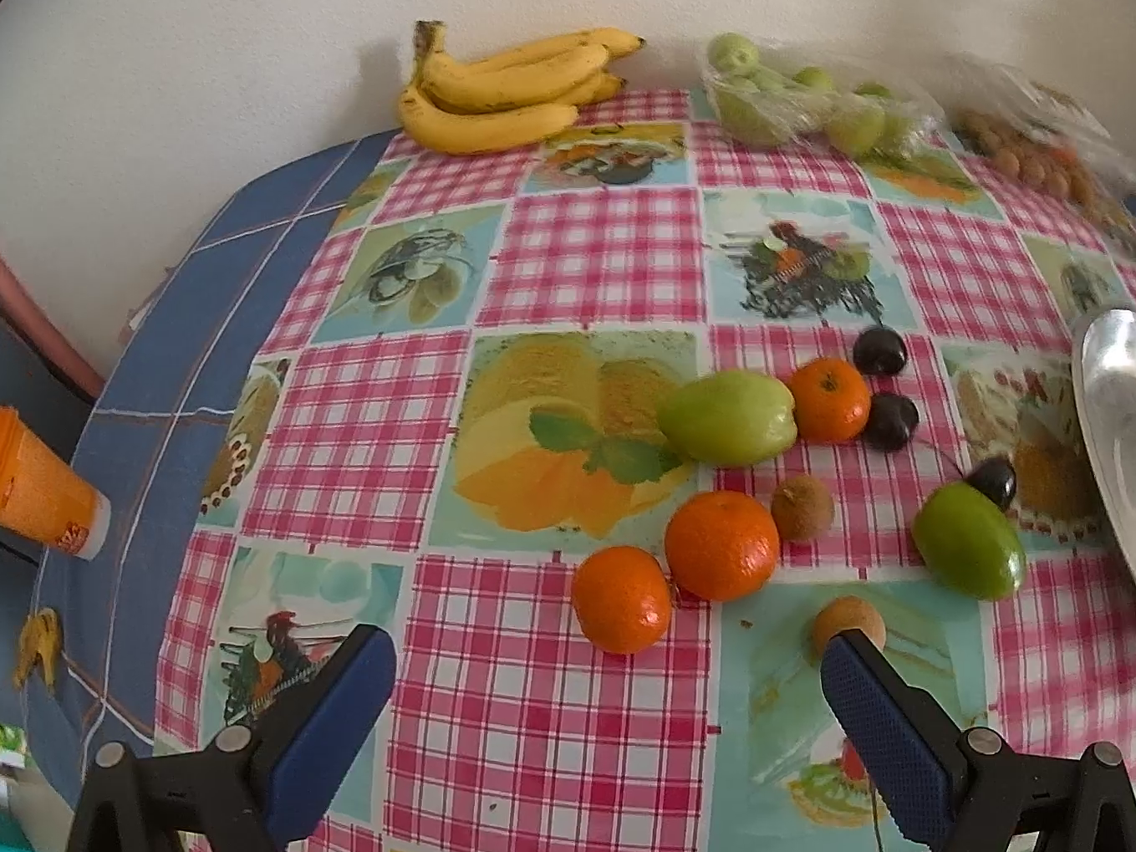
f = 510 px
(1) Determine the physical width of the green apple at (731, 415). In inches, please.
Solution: 2.0 in
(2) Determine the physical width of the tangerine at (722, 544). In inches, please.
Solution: 1.5 in
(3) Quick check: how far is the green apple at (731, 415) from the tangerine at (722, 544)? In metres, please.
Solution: 0.049 m
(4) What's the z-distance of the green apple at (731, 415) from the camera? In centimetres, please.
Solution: 18.1 cm
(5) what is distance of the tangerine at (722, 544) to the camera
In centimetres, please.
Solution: 16.0 cm
